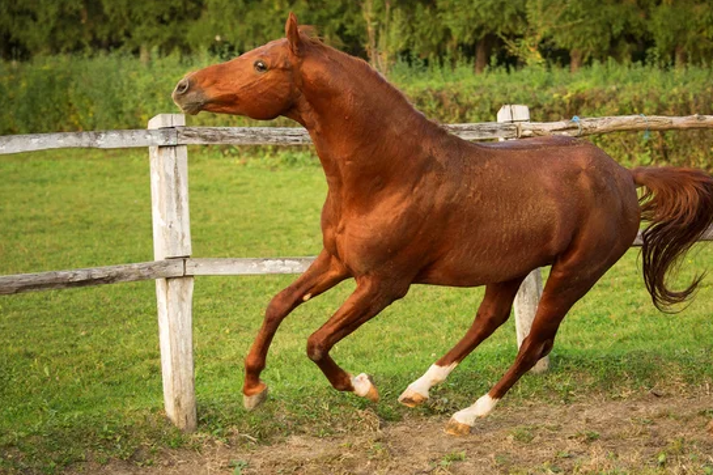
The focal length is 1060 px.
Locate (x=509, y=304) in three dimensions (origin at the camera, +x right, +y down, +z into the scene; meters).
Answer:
(0.86, 0.38, 5.93)

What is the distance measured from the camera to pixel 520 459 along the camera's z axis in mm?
5585

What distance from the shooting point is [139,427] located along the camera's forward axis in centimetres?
609

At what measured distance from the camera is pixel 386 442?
5.89 metres

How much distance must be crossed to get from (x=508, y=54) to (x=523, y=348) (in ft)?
72.1

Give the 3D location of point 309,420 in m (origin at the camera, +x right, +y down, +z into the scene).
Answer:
(-0.28, 1.09, 6.26)

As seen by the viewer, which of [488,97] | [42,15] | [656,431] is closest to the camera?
[656,431]

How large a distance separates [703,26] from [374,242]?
20.1m

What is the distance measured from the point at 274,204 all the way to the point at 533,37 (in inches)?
419

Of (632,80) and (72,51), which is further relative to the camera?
(72,51)

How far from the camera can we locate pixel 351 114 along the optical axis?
16.4ft

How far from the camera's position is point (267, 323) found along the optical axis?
5381 mm

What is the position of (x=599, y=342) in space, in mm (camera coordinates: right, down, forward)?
(2022, 870, 8746)

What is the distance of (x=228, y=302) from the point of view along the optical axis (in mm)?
10368

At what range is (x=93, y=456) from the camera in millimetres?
5696

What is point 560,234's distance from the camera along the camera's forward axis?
5.47m

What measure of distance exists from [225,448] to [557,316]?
1.99 m

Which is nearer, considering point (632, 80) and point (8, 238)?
point (8, 238)

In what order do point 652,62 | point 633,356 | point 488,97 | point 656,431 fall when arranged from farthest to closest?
1. point 652,62
2. point 488,97
3. point 633,356
4. point 656,431

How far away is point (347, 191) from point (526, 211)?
0.97 m

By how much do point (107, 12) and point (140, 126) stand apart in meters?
10.5

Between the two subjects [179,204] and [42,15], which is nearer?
[179,204]

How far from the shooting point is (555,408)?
21.7ft
